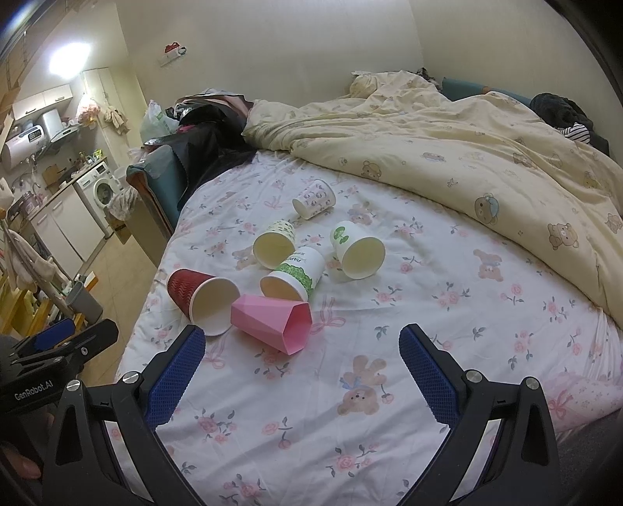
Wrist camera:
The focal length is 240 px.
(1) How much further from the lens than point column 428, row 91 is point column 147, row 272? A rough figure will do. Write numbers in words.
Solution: nineteen inches
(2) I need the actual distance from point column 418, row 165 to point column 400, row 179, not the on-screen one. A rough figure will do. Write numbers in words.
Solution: two inches
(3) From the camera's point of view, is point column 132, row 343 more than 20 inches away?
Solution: no
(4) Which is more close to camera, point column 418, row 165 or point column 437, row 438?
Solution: point column 437, row 438
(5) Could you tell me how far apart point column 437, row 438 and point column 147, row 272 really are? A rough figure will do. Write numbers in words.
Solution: sixty-five inches
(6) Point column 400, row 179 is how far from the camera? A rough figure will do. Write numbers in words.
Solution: eighteen inches
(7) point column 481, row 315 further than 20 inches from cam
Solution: no
